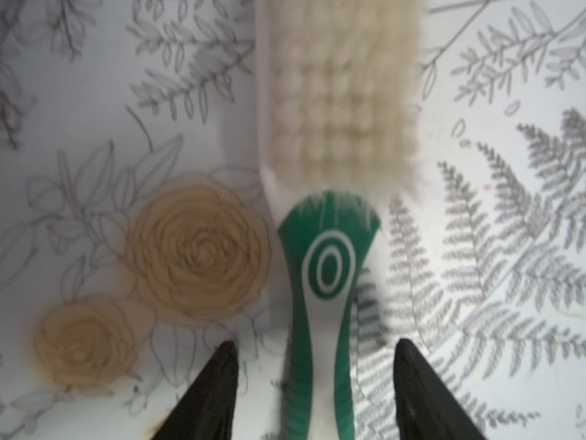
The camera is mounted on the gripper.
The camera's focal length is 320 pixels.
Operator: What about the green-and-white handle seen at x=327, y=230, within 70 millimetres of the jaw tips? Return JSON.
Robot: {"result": true}
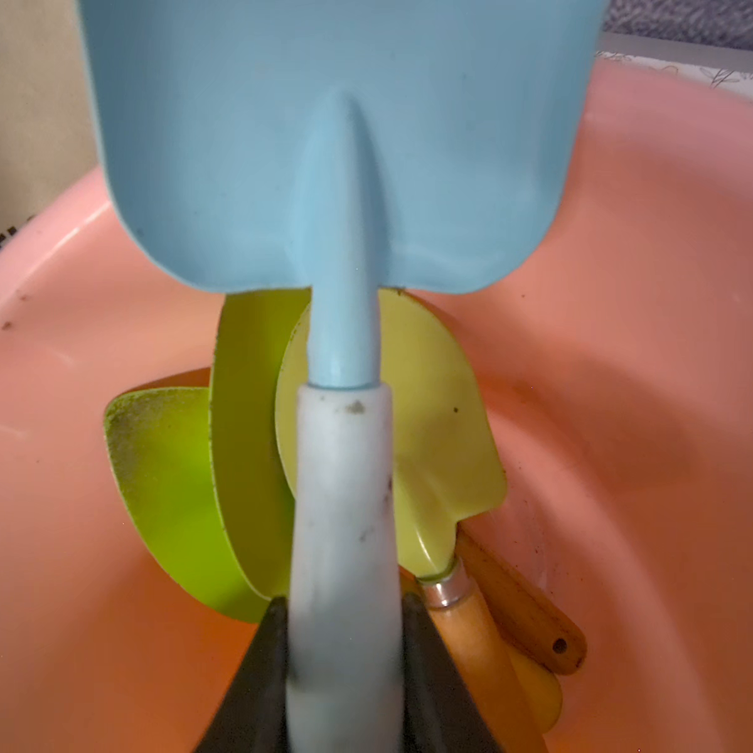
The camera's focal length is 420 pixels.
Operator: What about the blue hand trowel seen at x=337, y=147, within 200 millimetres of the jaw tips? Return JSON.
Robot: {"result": true}
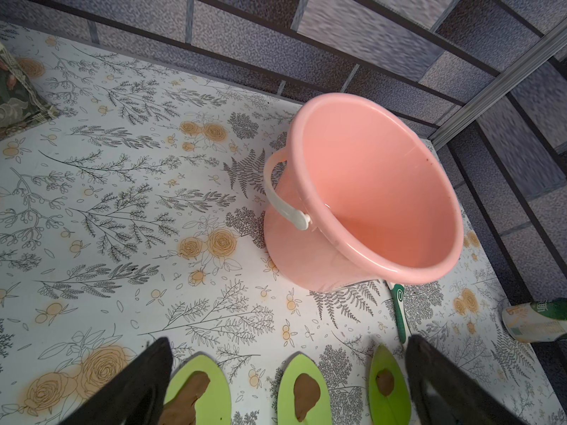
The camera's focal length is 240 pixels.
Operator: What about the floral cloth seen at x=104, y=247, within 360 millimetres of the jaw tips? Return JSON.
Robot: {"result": true}
